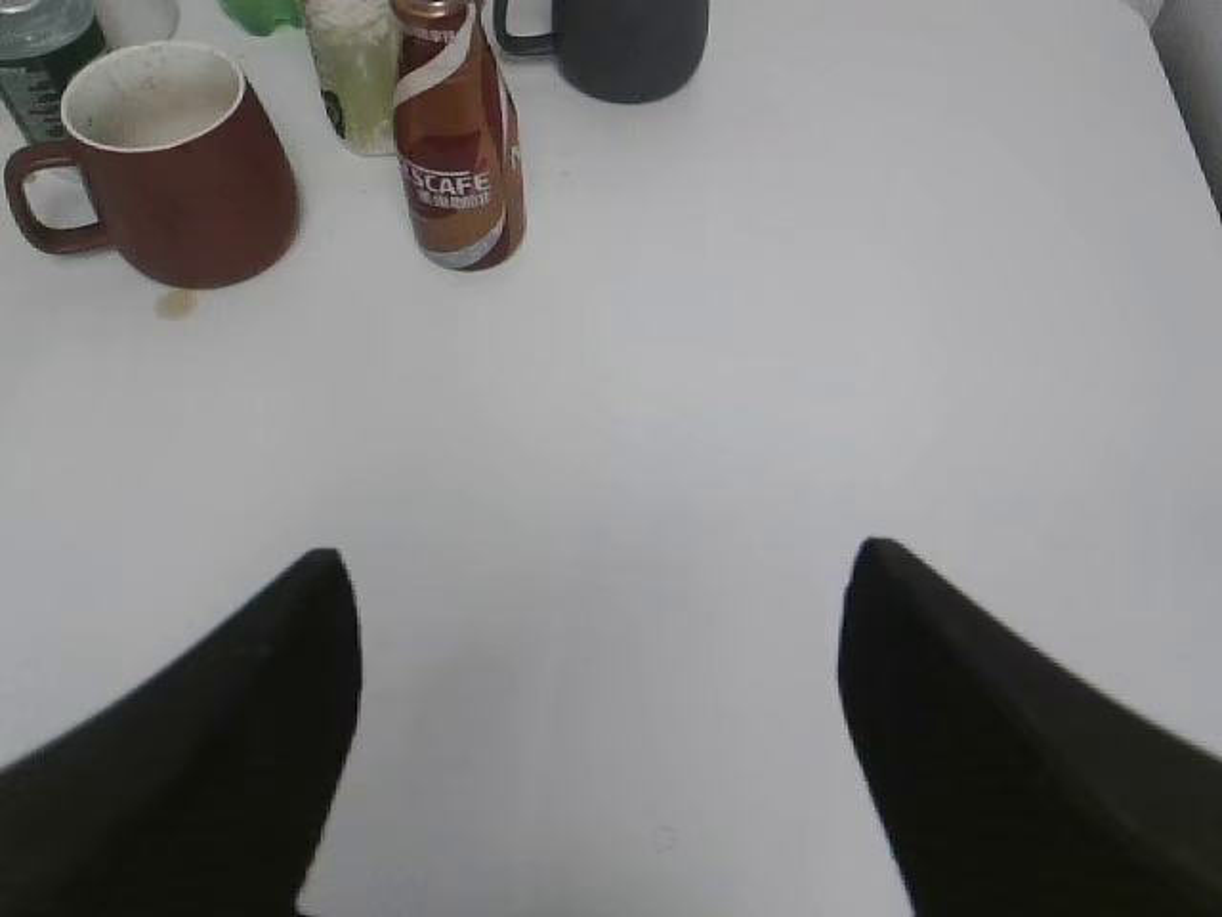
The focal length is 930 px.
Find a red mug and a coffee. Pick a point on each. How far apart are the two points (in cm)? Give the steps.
Red mug: pixel (163, 163), depth ≈ 39.2 cm
Coffee: pixel (457, 144), depth ≈ 40.2 cm
Offset across the image ≈ 12.0 cm
Depth offset = 40.2 - 39.2 = 1.0 cm
Distance = √(offset across the image² + depth offset²) = √(12.0² + 1.0²) = 12.0 cm
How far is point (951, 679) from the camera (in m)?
0.089
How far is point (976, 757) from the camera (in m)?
0.084
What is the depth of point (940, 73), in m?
0.555
